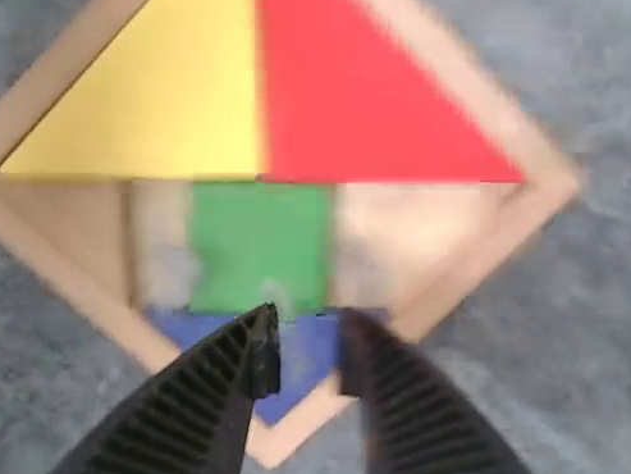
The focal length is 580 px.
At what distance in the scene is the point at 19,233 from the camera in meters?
0.154

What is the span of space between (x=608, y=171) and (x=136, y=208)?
130 mm

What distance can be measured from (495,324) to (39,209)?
13.0 cm

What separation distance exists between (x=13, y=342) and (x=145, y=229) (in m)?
0.053

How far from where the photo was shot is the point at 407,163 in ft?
0.503

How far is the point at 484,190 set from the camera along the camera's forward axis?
0.157m

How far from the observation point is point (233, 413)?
4.03 inches

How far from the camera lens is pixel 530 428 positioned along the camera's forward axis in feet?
0.570

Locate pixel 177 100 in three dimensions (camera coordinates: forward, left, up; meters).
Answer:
(0.148, 0.035, 0.035)

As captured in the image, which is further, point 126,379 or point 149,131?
point 126,379

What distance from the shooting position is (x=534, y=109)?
0.514 ft

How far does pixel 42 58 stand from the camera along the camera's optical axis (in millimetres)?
147

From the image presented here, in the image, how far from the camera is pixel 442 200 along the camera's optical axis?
158 millimetres

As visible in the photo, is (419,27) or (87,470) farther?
(419,27)

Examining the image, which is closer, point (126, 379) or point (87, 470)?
point (87, 470)

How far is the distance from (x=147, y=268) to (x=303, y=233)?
43 millimetres

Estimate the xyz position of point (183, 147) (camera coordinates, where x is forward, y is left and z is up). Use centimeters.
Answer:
(15.0, 3.4, 2.3)
